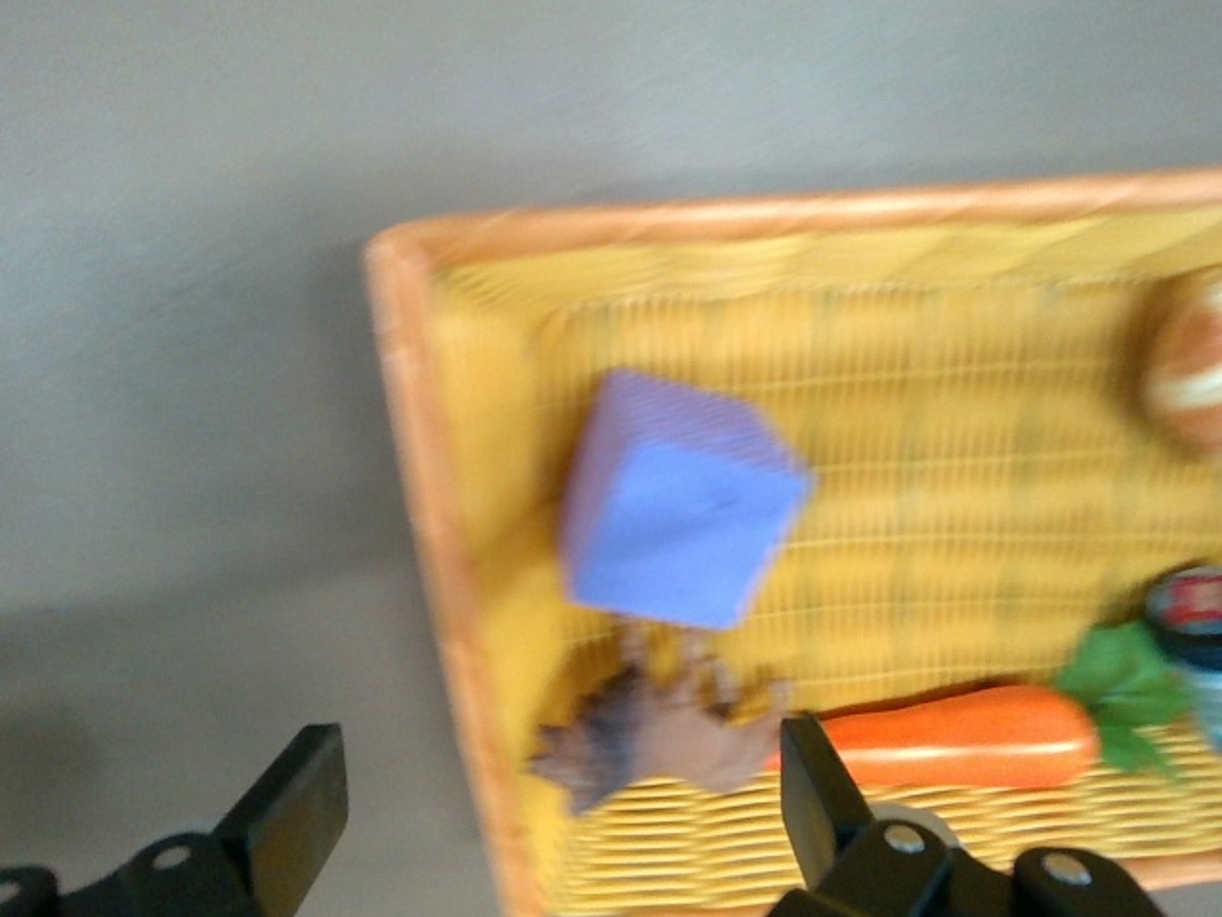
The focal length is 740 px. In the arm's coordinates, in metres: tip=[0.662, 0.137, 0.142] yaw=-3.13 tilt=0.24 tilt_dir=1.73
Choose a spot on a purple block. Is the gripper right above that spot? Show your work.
Purple block: pixel (676, 501)
Spot straight below the gripper: (569, 552)
Error right in the image ≈ 0.033 m
Error up in the image ≈ 0.023 m
Image right, in the arm's axes = (cos(yaw), sin(yaw)) = (cos(-3.13), sin(-3.13)) = (-1.000, -0.012)
Image up, in the arm's axes = (-sin(yaw), cos(yaw)) = (0.012, -1.000)
Move = error right · image right + error up · image up = 0.033 · (-1.000, -0.012) + 0.023 · (0.012, -1.000) = (-0.033, -0.023) m
New position = tip + move = (0.662, 0.137) + (-0.033, -0.023) = (0.629, 0.114) m
Distance to move = √((-0.033)² + (-0.023)²) = 0.040 m
Lined up (within 0.02 m)? 0.040 ≥ 0.02, so no
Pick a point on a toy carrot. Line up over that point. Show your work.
Toy carrot: pixel (953, 744)
Spot straight below the gripper: (569, 552)
Error right in the image ≈ 0.164 m
Error up in the image ≈ -0.117 m
Image right, in the arm's axes = (cos(yaw), sin(yaw)) = (cos(-3.13), sin(-3.13)) = (-1.000, -0.012)
Image up, in the arm's axes = (-sin(yaw), cos(yaw)) = (0.012, -1.000)
Move = error right · image right + error up · image up = 0.164 · (-1.000, -0.012) + (-0.117) · (0.012, -1.000) = (-0.165, 0.115) m
New position = tip + move = (0.662, 0.137) + (-0.165, 0.115) = (0.497, 0.252) m
Distance to move = √((-0.165)² + 0.115²) = 0.201 m
Lined up before moving (within 0.02 m)? 0.201 ≥ 0.02, so no
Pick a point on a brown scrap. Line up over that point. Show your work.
Brown scrap: pixel (650, 736)
Spot straight below the gripper: (569, 552)
Error right in the image ≈ 0.027 m
Error up in the image ≈ -0.081 m
Image right, in the arm's axes = (cos(yaw), sin(yaw)) = (cos(-3.13), sin(-3.13)) = (-1.000, -0.012)
Image up, in the arm's axes = (-sin(yaw), cos(yaw)) = (0.012, -1.000)
Move = error right · image right + error up · image up = 0.027 · (-1.000, -0.012) + (-0.081) · (0.012, -1.000) = (-0.028, 0.081) m
New position = tip + move = (0.662, 0.137) + (-0.028, 0.081) = (0.634, 0.218) m
Distance to move = √((-0.028)² + 0.081²) = 0.086 m
Lined up before moving (within 0.02 m)? 0.086 ≥ 0.02, so no
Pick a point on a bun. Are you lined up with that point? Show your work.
Bun: pixel (1188, 373)
Spot straight below the gripper: (569, 552)
Error right in the image ≈ 0.222 m
Error up in the image ≈ 0.049 m
Image right, in the arm's axes = (cos(yaw), sin(yaw)) = (cos(-3.13), sin(-3.13)) = (-1.000, -0.012)
Image up, in the arm's axes = (-sin(yaw), cos(yaw)) = (0.012, -1.000)
Move = error right · image right + error up · image up = 0.222 · (-1.000, -0.012) + 0.049 · (0.012, -1.000) = (-0.221, -0.052) m
New position = tip + move = (0.662, 0.137) + (-0.221, -0.052) = (0.441, 0.085) m
Distance to move = √((-0.221)² + (-0.052)²) = 0.227 m
Lined up (within 0.02 m)? 0.227 ≥ 0.02, so no
